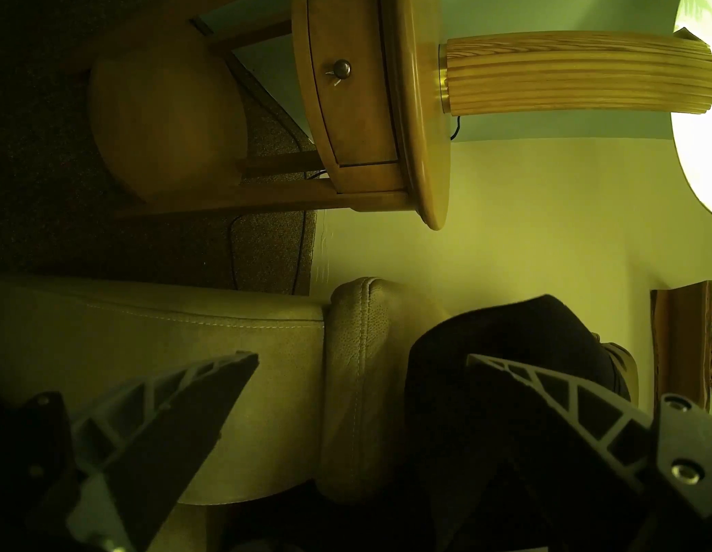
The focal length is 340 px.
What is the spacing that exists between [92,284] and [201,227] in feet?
2.233

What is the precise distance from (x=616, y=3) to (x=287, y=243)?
3.988 ft

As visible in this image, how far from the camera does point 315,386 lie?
24.2 cm

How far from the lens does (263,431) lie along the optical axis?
213 millimetres

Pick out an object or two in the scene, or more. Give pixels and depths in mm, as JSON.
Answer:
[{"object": "jacket", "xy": [496, 405], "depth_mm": 96}]

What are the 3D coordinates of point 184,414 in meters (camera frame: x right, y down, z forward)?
(-0.043, 0.035, 0.080)

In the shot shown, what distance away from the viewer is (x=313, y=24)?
31.1cm

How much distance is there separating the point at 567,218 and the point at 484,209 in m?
0.307

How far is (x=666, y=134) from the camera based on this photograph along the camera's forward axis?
103.2 centimetres

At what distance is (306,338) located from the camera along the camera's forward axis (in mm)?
238

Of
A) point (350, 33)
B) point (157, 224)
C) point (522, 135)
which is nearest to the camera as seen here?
point (350, 33)

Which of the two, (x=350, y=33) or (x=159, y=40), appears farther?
(x=159, y=40)

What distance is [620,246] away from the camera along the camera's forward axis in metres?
1.091

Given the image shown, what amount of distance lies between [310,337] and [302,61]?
0.937 ft

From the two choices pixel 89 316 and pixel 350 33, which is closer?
pixel 89 316

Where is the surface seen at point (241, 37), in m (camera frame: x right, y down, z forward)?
(-0.240, -0.497, 0.629)

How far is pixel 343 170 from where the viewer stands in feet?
1.334

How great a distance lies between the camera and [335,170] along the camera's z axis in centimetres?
41.0
